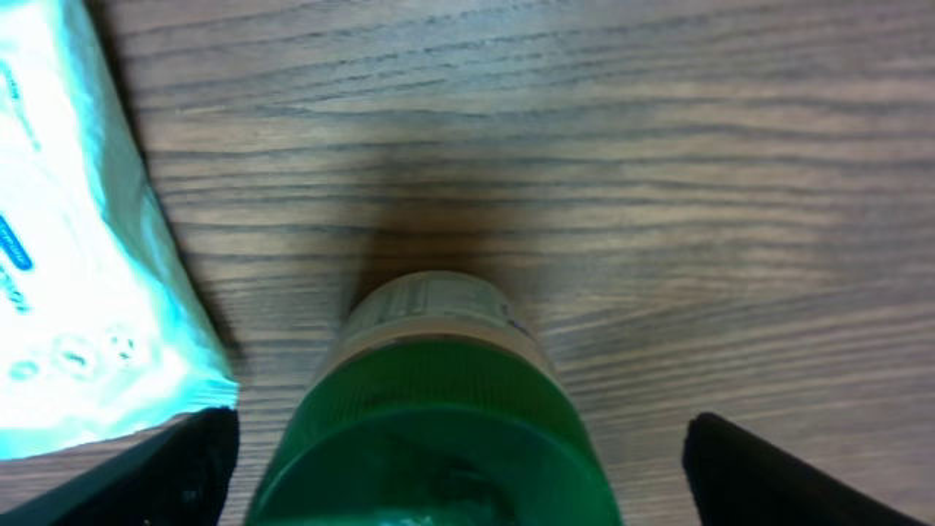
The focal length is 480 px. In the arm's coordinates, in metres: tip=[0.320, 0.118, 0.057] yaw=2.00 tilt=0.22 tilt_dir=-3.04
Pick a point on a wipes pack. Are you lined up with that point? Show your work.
Wipes pack: pixel (111, 357)
Spot straight below the gripper: (450, 323)
Gap right in the picture ~ -0.099 m
Gap up in the picture ~ -0.002 m
Picture right, in the arm's axes = (cos(yaw), sin(yaw)) = (cos(2.00), sin(2.00)) = (-0.416, 0.909)
Picture up, in the arm's axes = (-sin(yaw), cos(yaw)) = (-0.909, -0.416)
Move = gap right * picture right + gap up * picture up = -0.099 * (-0.416, 0.909) + (-0.002) * (-0.909, -0.416) = (0.043, -0.089) m
New position = tip + move = (0.320, 0.118) + (0.043, -0.089) = (0.363, 0.029) m
Length of the move = sqrt(0.043**2 + (-0.089)**2) = 0.099 m
Lined up (within 0.02 m)? 0.099 >= 0.02, so no
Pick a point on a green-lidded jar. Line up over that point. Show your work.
Green-lidded jar: pixel (436, 437)
Spot straight below the gripper: (450, 323)
Gap right in the picture ~ -0.005 m
Gap up in the picture ~ 0.015 m, ignoring height (the point only appears below the landing spot because of the viewpoint)
Picture right, in the arm's axes = (cos(yaw), sin(yaw)) = (cos(2.00), sin(2.00)) = (-0.416, 0.909)
Picture up, in the arm's axes = (-sin(yaw), cos(yaw)) = (-0.909, -0.416)
Move = gap right * picture right + gap up * picture up = -0.005 * (-0.416, 0.909) + 0.015 * (-0.909, -0.416) = (-0.012, -0.011) m
New position = tip + move = (0.320, 0.118) + (-0.012, -0.011) = (0.308, 0.107) m
Length of the move = sqrt((-0.012)**2 + (-0.011)**2) = 0.016 m
Lined up to begin with (within 0.02 m)? 0.016 < 0.02, so yes
